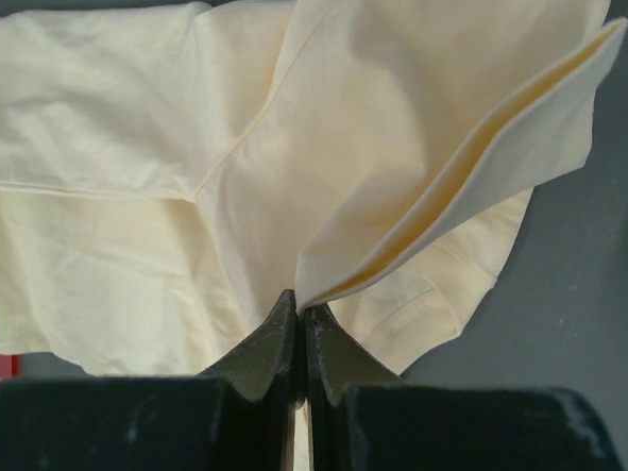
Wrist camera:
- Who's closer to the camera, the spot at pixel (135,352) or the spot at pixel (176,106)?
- The spot at pixel (176,106).
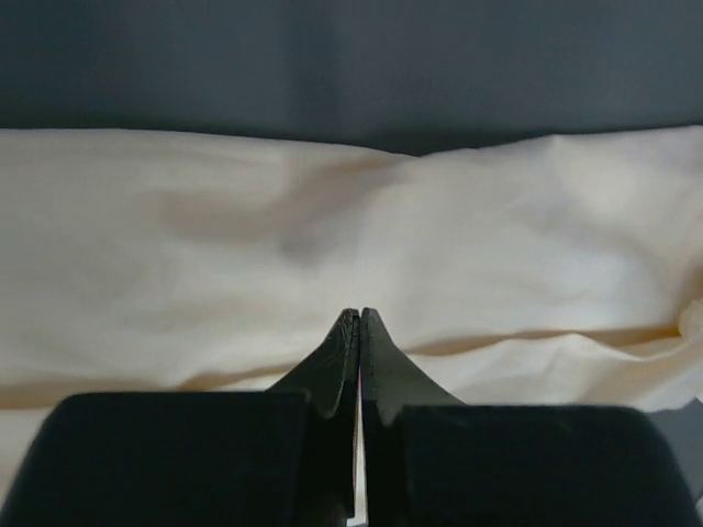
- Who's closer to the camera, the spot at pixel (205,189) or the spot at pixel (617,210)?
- The spot at pixel (205,189).
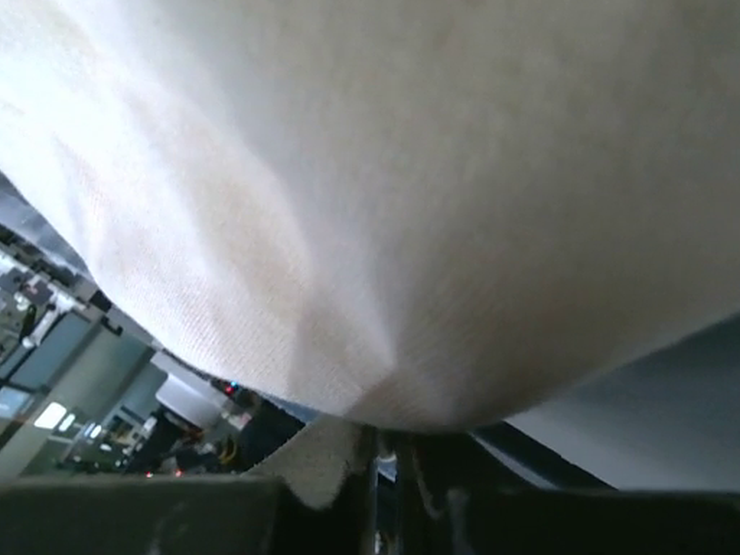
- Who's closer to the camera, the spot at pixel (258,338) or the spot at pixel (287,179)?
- The spot at pixel (287,179).
